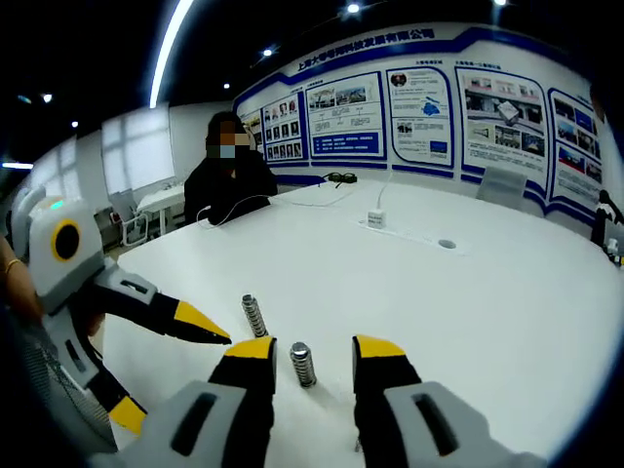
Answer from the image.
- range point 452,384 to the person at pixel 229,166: 0.76 m
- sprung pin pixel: 303,364
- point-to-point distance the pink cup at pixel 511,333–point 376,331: not found
